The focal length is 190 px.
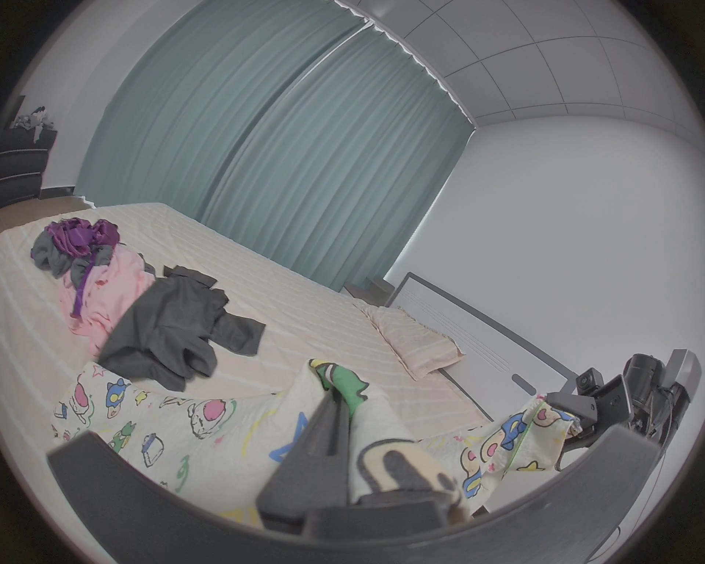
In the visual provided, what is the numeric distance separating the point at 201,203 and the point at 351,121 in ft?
4.587

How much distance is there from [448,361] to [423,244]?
1.134 metres

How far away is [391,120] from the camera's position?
141.4 cm

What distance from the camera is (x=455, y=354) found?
3.288 feet

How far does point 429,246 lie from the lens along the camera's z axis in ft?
5.464

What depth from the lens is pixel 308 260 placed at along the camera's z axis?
5.454 feet

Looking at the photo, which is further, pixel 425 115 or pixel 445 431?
pixel 425 115

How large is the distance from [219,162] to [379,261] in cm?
167.7

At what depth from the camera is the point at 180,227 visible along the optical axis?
76.6 cm

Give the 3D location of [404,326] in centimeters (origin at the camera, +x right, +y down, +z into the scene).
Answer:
(35.2, 29.5, 121.8)

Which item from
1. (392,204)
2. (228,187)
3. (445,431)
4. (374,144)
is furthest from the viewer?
(392,204)

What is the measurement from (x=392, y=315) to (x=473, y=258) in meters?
0.734

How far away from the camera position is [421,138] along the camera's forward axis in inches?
61.30

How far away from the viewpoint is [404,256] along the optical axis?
189.5cm

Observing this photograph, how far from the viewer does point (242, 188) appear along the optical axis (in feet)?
4.124

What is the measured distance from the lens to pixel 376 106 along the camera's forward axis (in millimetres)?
1323

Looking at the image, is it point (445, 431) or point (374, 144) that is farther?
point (374, 144)

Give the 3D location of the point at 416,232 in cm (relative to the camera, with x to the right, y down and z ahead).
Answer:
(67.4, -51.3, 189.8)

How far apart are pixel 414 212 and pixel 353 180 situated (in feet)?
2.388

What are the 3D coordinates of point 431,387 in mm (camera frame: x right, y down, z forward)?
(387, 511, 812)

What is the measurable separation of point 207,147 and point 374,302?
1950 millimetres

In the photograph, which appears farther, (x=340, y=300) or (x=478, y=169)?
(x=478, y=169)

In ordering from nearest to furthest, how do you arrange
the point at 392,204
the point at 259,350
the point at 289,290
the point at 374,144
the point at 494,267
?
the point at 259,350 < the point at 289,290 < the point at 494,267 < the point at 374,144 < the point at 392,204
